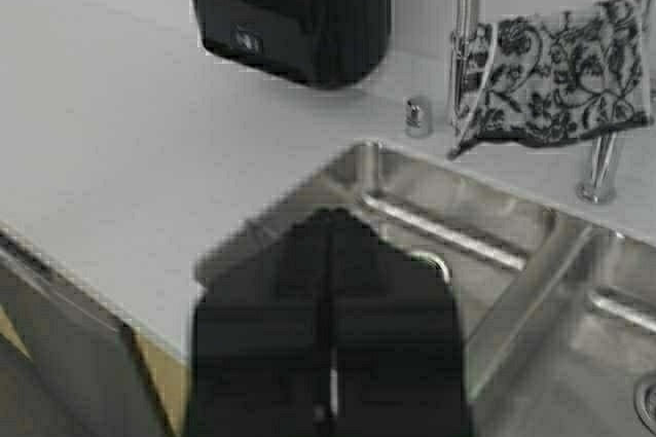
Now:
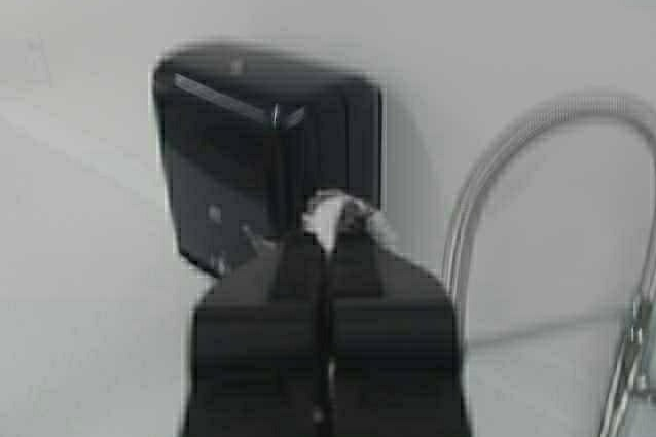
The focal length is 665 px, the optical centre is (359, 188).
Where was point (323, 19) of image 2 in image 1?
out of view
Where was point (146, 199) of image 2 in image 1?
[170, 0]
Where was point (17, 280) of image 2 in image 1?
[66, 75]
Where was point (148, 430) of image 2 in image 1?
[217, 165]
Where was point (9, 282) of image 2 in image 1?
[59, 77]
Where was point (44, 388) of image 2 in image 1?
[116, 146]
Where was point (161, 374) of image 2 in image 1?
[218, 127]
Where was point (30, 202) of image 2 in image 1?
[57, 17]
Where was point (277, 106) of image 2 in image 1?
out of view
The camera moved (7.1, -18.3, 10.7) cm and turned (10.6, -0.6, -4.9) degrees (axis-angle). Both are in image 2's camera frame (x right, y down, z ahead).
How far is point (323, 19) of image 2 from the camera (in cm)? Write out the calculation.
In image 1: out of view, so can't triangulate
Depth by eye ≈ 80.4 cm
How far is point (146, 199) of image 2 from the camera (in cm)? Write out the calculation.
In image 1: (170, 0)
Lens distortion: small
With the camera's turn undone = (170, 0) rotated by (-10.6, 0.6, 4.9) degrees = (195, 113)
Disparity in y = 113 - 199 = -86 px
Pixels from centre = 113 - 188 = -75 px
Depth = (focal length * move down - pixels from centre * move ahead) / disparity = (665 * (-18.3) - (-75) * 10.7) / (-86) = (-12169.5 - (-802.5)) / (-86) = -11367 / (-86) = 132.2 cm
